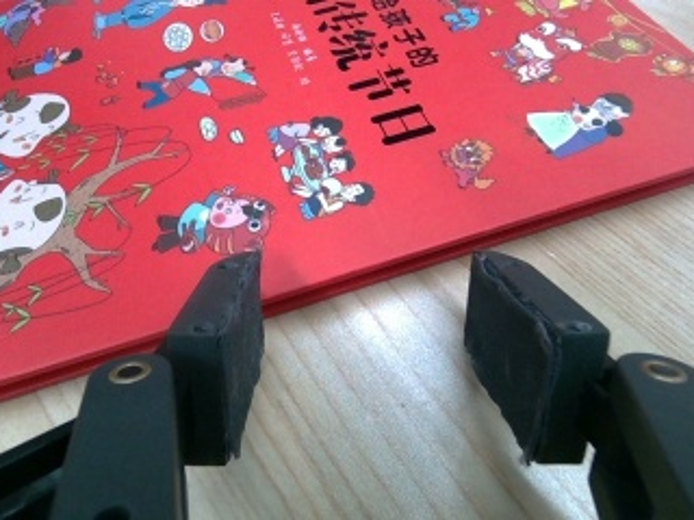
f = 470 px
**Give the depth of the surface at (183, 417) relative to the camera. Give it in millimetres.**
65 millimetres

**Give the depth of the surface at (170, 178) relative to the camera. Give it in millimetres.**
128 millimetres

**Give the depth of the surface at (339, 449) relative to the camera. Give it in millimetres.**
100 millimetres

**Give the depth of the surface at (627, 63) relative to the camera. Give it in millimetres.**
142 millimetres

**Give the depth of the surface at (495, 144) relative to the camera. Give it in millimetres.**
129 millimetres

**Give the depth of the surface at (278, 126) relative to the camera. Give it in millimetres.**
136 millimetres

